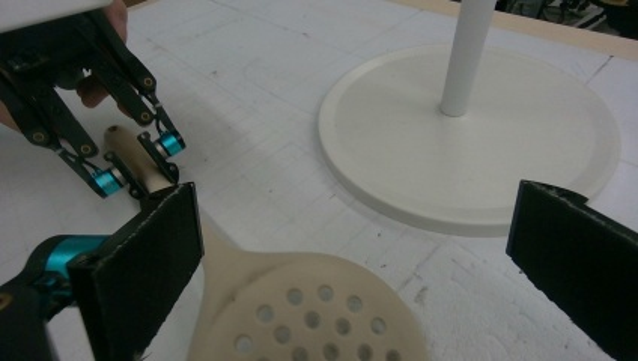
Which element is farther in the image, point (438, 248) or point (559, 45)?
point (559, 45)

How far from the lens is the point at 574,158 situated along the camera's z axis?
20.4cm

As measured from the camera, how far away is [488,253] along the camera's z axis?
17.9 centimetres

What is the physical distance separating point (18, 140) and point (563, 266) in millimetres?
428

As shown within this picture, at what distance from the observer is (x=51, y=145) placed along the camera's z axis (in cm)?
18.8

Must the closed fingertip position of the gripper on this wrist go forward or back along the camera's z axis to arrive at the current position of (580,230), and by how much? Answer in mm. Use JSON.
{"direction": "back", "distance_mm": 47}

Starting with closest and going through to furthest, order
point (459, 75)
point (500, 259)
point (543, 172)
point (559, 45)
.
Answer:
1. point (500, 259)
2. point (543, 172)
3. point (459, 75)
4. point (559, 45)

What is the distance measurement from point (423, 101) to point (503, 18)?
0.658ft

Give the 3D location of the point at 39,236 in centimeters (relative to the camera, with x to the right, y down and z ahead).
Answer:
(-19.7, 4.0, 22.9)

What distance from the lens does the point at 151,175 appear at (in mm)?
217

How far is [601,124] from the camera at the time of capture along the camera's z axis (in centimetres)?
22.3

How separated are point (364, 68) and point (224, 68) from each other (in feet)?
0.523

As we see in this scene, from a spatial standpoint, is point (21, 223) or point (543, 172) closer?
point (543, 172)

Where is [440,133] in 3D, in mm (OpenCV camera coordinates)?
(87, -33, 234)

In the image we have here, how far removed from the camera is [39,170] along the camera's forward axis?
11.05 inches

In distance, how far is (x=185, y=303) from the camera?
18.1cm

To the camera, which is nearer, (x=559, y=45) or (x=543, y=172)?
(x=543, y=172)

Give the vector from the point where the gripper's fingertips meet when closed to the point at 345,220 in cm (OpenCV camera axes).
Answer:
(0.8, 1.9, 9.3)

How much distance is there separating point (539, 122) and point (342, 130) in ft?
0.458

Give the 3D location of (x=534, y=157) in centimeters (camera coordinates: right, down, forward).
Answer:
(13.8, -1.5, 20.8)

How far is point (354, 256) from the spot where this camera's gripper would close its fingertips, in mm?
85

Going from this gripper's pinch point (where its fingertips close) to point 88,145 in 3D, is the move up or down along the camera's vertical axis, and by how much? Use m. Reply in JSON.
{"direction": "up", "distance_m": 0.027}

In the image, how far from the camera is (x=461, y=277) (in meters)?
0.172

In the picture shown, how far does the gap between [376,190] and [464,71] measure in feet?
0.333

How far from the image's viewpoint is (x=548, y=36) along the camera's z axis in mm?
326

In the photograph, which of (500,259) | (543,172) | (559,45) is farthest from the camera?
(559,45)

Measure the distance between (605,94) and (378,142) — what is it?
0.617ft
